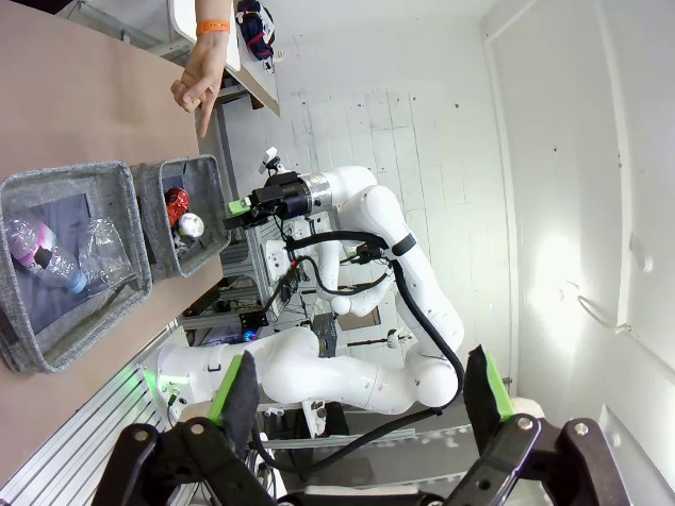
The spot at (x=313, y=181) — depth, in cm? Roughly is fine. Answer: It's about 78 centimetres away.
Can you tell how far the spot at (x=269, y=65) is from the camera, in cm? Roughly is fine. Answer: Estimated at 281 centimetres.
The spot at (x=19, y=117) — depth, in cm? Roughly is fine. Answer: I'd say 37 centimetres.
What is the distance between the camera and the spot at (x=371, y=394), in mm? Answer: Depth: 775 millimetres.
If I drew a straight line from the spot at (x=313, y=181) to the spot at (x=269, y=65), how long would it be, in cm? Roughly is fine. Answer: About 249 centimetres apart.
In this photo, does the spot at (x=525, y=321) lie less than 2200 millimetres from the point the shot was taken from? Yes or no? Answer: No
